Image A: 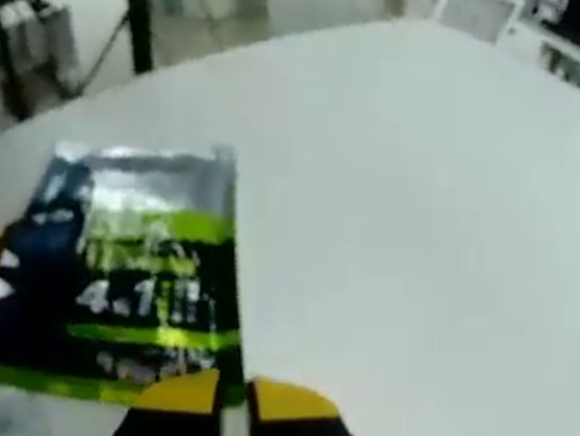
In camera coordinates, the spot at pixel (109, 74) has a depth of 150.2 cm.
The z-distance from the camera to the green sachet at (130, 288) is 13.9 cm.
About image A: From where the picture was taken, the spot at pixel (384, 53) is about 43.9 cm away.
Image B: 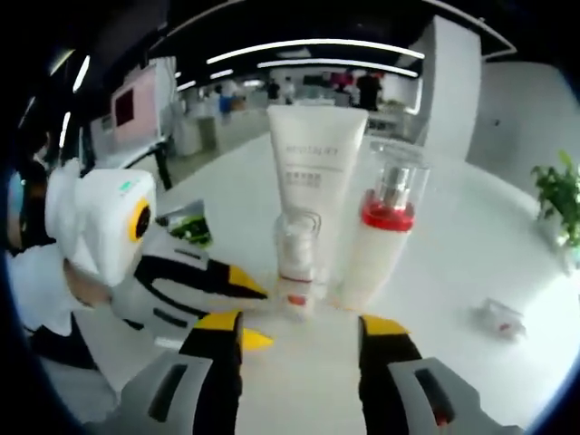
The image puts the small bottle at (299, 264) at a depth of 12.5 cm.
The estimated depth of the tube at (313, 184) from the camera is 12.2 cm.
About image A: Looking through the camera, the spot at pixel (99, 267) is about 14.3 cm away.
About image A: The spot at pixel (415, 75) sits 38.9 cm from the camera.
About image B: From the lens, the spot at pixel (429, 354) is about 13.7 cm away.
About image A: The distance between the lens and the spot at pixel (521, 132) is 32.5 cm.
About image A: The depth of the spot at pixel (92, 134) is 22.8 cm.
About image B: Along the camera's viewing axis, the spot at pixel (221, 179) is 45.2 cm out.
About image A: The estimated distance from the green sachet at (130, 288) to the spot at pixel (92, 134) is 14.7 cm.
